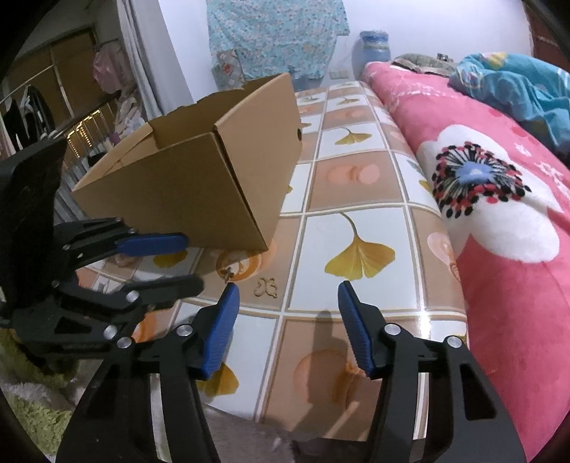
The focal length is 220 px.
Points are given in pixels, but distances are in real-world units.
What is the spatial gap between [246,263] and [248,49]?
87.61 inches

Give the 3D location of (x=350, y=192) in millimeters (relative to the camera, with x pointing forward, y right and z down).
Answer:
(205, 57, -41)

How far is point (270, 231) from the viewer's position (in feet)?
0.63

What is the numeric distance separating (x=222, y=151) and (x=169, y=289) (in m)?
0.09

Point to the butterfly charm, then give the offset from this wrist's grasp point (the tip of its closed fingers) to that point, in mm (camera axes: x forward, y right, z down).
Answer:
(228, 273), offset (51, -55, -3)

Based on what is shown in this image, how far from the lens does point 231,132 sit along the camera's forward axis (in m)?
0.12

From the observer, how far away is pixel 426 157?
233 millimetres

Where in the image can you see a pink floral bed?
(498, 214)

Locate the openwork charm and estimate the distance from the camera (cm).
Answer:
(267,287), 16.4 cm

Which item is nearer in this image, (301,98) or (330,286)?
(330,286)

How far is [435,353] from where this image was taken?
6.1cm

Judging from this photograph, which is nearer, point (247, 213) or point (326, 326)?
point (326, 326)

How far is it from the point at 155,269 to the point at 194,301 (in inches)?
3.03

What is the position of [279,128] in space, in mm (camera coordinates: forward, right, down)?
(208, -12, -110)

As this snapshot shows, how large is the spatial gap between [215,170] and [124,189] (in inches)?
4.21

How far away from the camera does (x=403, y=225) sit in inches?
6.26

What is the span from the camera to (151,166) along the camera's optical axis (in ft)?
0.42

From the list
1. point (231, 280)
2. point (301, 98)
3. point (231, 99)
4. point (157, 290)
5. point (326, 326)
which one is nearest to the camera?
point (157, 290)

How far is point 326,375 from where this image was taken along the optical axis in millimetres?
109

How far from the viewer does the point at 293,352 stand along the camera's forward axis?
0.12m
